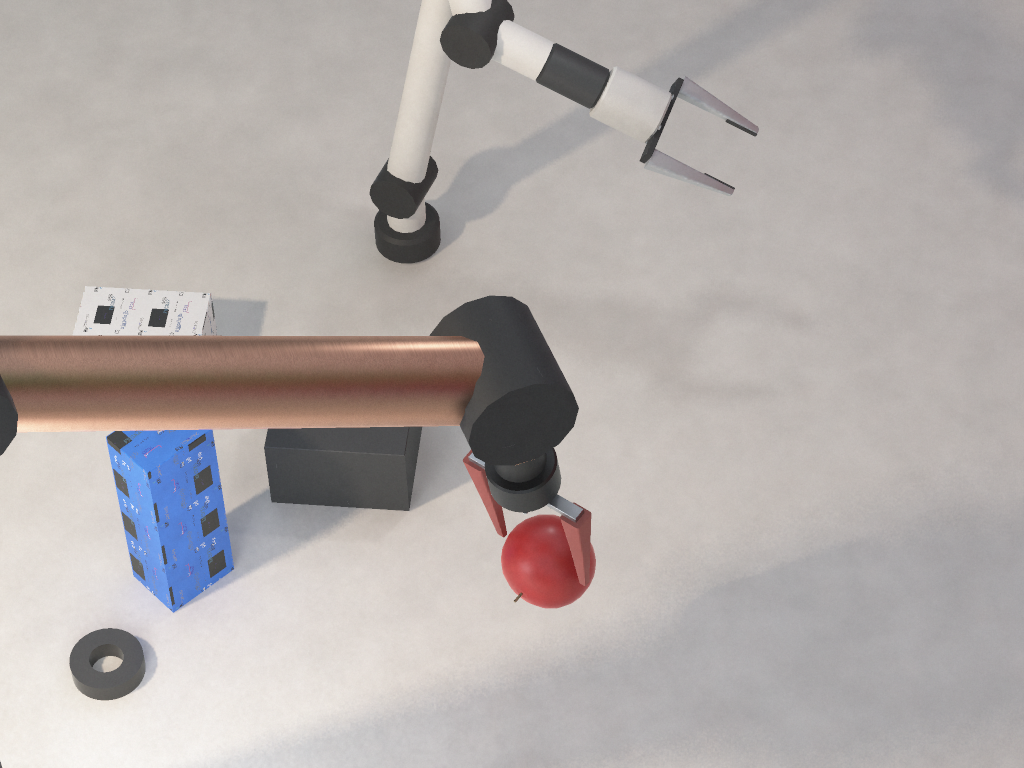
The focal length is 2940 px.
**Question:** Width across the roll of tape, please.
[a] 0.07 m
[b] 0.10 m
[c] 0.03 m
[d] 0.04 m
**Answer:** a

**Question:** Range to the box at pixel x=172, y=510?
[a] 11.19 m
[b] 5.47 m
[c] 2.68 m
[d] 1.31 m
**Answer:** c

